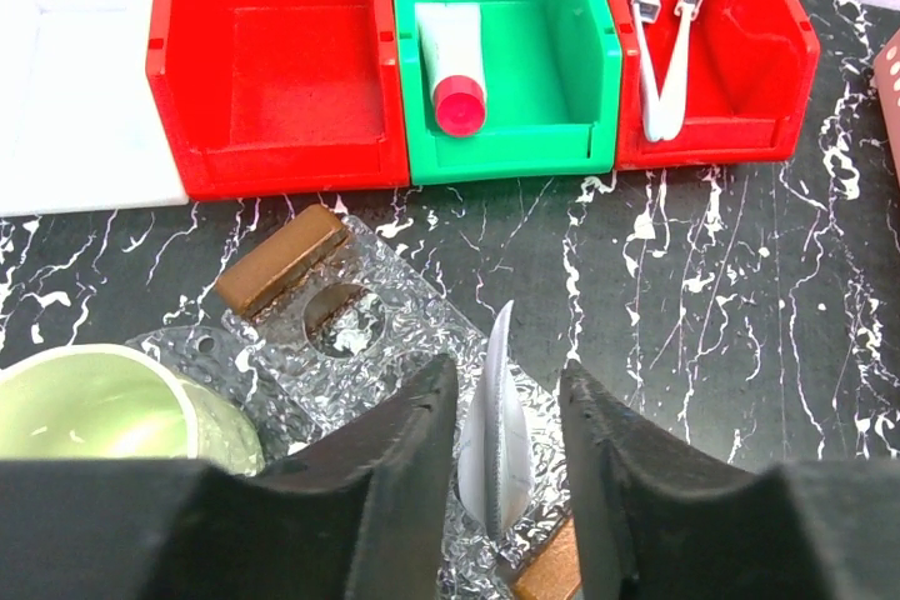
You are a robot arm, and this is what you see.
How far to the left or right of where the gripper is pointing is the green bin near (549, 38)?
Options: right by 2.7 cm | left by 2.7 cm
right by 2.7 cm

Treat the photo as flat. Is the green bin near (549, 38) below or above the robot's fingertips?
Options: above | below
above

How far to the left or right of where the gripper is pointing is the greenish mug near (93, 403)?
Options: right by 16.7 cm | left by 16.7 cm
left by 16.7 cm

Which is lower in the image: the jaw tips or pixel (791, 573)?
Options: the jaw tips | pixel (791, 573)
pixel (791, 573)

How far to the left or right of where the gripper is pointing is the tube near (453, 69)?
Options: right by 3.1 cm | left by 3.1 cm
left by 3.1 cm

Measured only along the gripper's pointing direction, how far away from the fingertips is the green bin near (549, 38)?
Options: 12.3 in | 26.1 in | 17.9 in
12.3 in

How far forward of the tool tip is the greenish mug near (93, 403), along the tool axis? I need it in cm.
2.5 cm.

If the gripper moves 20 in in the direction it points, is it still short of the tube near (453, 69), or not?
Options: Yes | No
No

